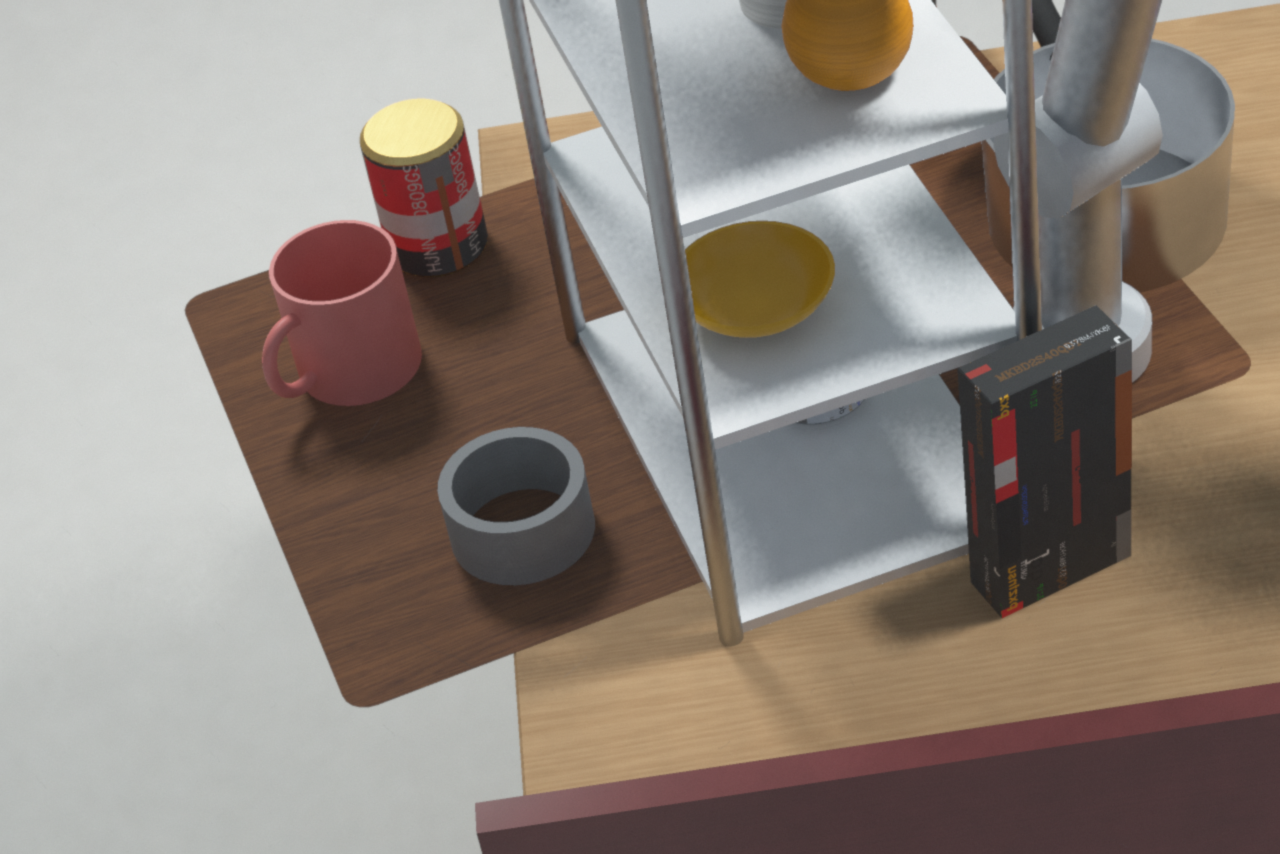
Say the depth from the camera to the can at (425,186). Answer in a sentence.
The distance between the lens and the can at (425,186) is 1.83 m.
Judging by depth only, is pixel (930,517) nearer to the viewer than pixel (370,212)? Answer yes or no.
yes
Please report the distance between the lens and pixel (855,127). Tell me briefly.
Along the camera's viewing axis, pixel (855,127) is 1.43 m out.
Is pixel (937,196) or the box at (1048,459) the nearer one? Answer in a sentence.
Between pixel (937,196) and the box at (1048,459), the lens is nearest to the box at (1048,459).
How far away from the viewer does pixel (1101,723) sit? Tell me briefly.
The distance from the camera to pixel (1101,723) is 1.36 m.
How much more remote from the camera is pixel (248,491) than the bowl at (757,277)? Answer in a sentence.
The camera's distance to pixel (248,491) is greater than its distance to the bowl at (757,277) by 1.07 m.
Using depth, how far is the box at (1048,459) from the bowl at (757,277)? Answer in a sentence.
The segment joining the box at (1048,459) and the bowl at (757,277) has a length of 0.21 m.
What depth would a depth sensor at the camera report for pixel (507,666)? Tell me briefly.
Measured from the camera, pixel (507,666) is 2.44 m away.
